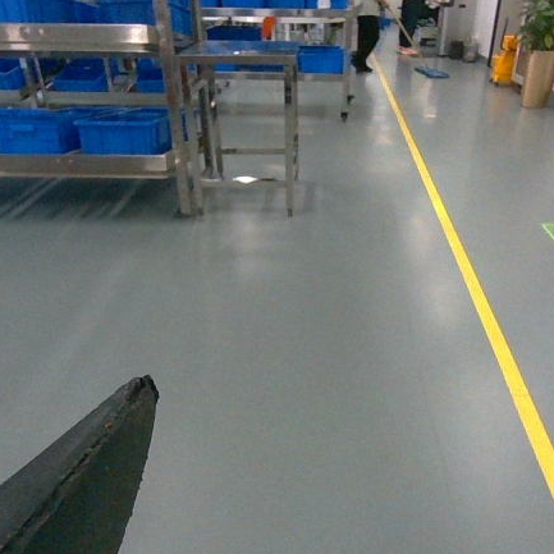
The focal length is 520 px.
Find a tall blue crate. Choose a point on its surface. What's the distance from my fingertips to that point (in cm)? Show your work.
Where the fingertips would meet: at (358, 399), depth ≈ 10.1 cm
Tall blue crate: at (141, 131), depth ≈ 231.8 cm
Forward = object depth - fingertip depth = 231.8 - 10.1 = 221.7 cm
Right of the fingertips ≈ -78.0 cm
Down from the fingertips ≈ -70.9 cm
Total distance = √(forward² + right² + down²) = √(221.7² + (-78.0)² + (-70.9)²) = 245.5 cm
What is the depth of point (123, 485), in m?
0.087
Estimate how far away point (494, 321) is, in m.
1.868
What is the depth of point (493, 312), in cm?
192.0
